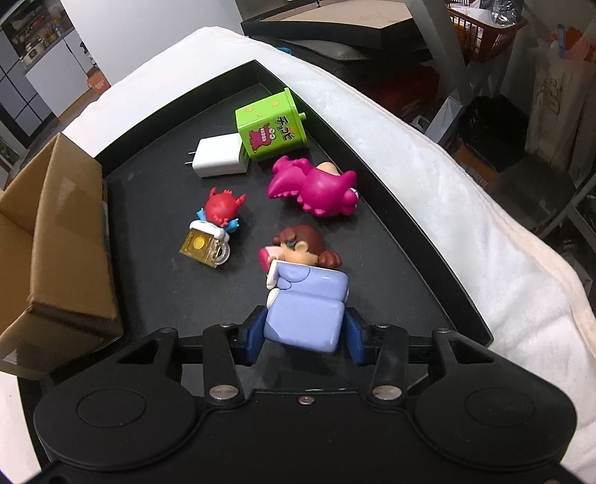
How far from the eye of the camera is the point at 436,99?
55.7 centimetres

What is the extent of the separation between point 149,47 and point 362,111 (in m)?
1.504

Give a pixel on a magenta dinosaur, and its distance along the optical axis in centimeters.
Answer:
[320, 188], 18.1 centimeters

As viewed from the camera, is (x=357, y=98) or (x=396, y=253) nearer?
(x=396, y=253)

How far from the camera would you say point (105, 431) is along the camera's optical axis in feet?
0.116

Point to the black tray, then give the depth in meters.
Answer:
(386,208), 0.184 meters

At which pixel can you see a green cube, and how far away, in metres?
(273, 128), 0.200 metres

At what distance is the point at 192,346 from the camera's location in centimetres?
8.7

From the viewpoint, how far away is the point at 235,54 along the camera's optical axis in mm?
363

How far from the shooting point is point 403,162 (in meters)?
0.204

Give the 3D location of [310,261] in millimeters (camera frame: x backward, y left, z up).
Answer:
(-160, -2, -8)

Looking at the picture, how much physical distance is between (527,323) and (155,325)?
271 millimetres

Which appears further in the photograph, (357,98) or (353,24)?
(353,24)

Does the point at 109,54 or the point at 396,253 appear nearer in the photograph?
the point at 396,253

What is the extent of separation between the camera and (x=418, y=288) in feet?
0.574

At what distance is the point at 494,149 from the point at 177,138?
564mm

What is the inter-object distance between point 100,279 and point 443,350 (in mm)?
224

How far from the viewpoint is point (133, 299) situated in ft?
0.661

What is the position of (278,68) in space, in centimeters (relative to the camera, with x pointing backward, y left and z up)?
(-30.6, 3.6, 23.1)

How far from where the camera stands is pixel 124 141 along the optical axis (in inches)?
10.02

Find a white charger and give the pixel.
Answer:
(221,155)

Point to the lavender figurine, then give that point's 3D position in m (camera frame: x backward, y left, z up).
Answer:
[307,298], at (-0.122, 0.000, -0.023)

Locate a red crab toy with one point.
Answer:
(221,208)
